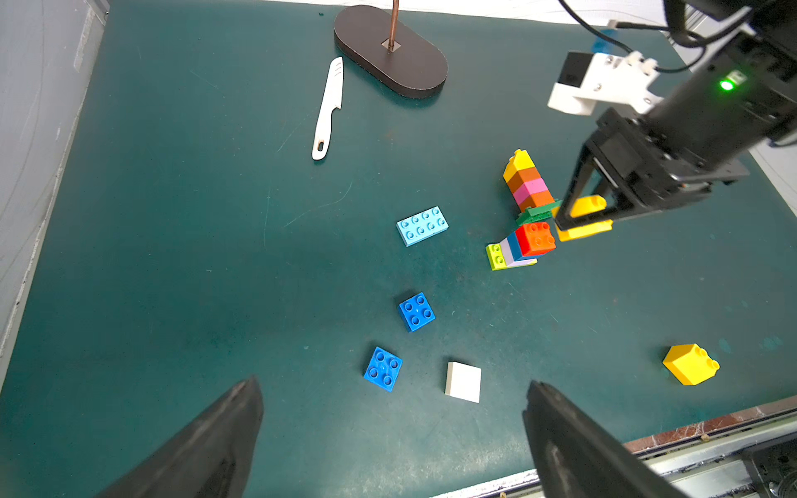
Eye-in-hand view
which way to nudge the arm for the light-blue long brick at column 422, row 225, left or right Confirmed: right.
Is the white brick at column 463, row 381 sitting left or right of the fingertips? My answer: right.
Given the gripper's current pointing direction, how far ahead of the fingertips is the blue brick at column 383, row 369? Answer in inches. Estimated 5.7 inches.
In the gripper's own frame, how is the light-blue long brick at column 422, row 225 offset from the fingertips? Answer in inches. Move 1.5 inches right, 2.4 inches down and 10.8 inches forward.
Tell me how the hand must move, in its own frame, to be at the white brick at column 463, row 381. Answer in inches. In the gripper's frame, the offset from the fingertips to the white brick at column 463, row 381 is 2.9 inches right, 6.8 inches down and 5.5 inches forward.
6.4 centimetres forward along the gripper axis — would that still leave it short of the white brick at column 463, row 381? yes
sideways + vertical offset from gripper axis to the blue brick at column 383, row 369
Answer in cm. The in-plane displacement from the gripper axis to the blue brick at column 383, row 369 amounts to 1.1 centimetres left and 15.8 centimetres down.
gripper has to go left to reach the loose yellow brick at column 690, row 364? no
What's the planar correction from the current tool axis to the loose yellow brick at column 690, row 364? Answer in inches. In the tool frame, pointing the fingers straight at the loose yellow brick at column 690, row 364 calls for a shift of 13.9 inches right and 7.3 inches down.
